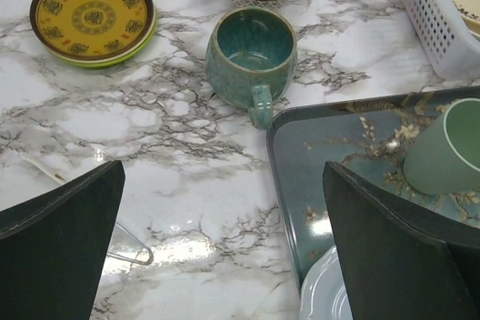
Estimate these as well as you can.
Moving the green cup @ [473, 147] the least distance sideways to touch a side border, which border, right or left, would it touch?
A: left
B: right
B
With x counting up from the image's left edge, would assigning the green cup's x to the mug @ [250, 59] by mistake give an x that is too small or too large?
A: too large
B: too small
A
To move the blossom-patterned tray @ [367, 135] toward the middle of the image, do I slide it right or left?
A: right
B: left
B
